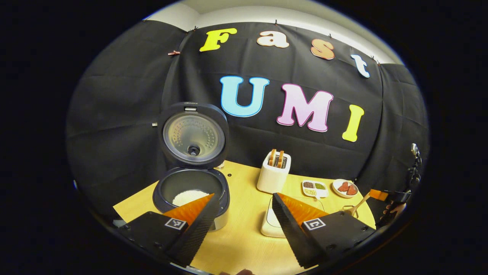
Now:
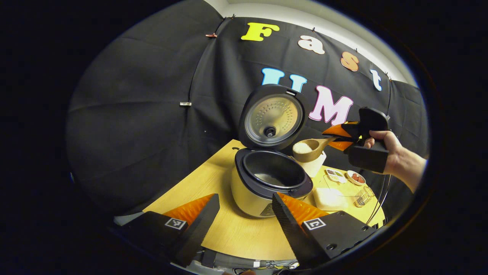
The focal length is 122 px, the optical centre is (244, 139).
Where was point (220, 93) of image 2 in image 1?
hidden
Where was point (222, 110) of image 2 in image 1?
hidden
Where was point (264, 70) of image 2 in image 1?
[222, 79]
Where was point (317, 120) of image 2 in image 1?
[288, 124]
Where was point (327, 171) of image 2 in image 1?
[304, 184]
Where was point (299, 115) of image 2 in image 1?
[217, 131]
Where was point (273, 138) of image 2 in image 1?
[200, 156]
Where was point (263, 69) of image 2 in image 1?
[221, 78]
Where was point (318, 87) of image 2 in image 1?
[284, 86]
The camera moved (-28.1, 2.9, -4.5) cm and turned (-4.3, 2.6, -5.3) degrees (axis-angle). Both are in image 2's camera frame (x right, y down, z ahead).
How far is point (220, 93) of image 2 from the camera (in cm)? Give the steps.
Match in image 1: hidden, so can't triangulate
Depth ≈ 82.8 cm
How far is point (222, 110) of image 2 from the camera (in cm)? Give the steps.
Match in image 1: hidden, so can't triangulate
Depth ≈ 87.0 cm
